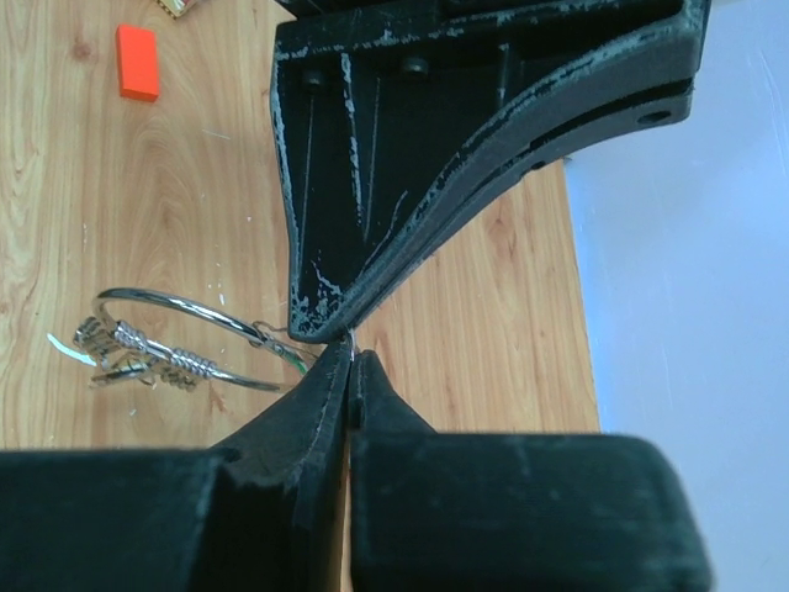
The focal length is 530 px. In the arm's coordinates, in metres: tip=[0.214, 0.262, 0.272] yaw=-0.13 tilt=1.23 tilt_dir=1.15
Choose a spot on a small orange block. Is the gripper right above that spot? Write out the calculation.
Small orange block: pixel (137, 62)
Going straight down, the gripper lands at: (117, 398)
Gap right in the image: about -0.018 m (measured in the arm's xy plane; from this camera angle, the point appears right of the landing spot)
Gap up in the image: about 0.236 m
Image right, in the arm's axes = (cos(yaw), sin(yaw)) = (cos(-0.13), sin(-0.13)) = (0.992, -0.130)
Image up, in the arm's axes = (-sin(yaw), cos(yaw)) = (0.130, 0.992)
Move = gap right * image right + gap up * image up = -0.018 * (0.992, -0.130) + 0.236 * (0.130, 0.992) = (0.013, 0.236) m
New position = tip + move = (0.214, 0.262) + (0.013, 0.236) = (0.227, 0.498) m
Distance to move = sqrt(0.013^2 + 0.236^2) = 0.236 m
Lined up (within 0.02 m)? 0.236 >= 0.02, so no
